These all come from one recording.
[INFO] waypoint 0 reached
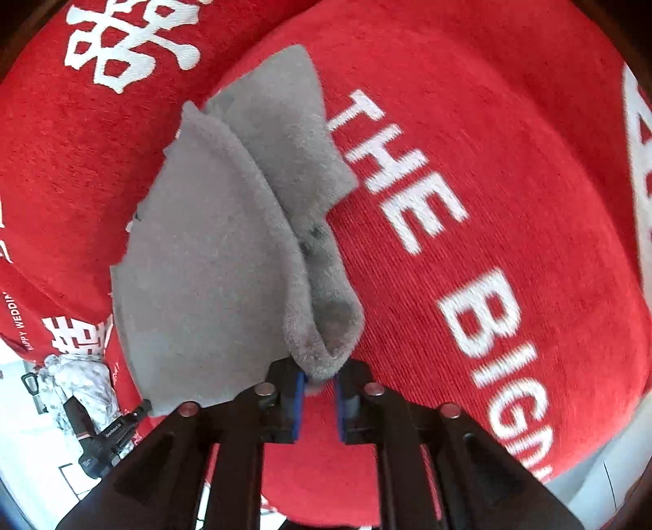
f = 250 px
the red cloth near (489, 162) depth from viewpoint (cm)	9.0
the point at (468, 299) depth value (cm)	9.6
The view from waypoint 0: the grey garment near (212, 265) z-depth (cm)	16.2
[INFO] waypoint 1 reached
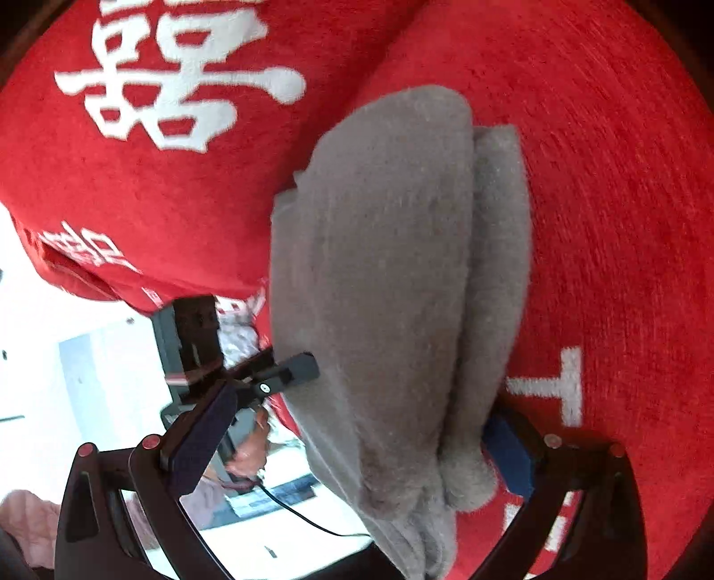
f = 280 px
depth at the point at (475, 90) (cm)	7.2
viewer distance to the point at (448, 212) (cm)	8.1
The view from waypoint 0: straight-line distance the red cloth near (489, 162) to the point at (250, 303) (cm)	15.3
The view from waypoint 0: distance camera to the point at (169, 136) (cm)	24.6
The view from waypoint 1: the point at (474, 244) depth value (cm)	8.0
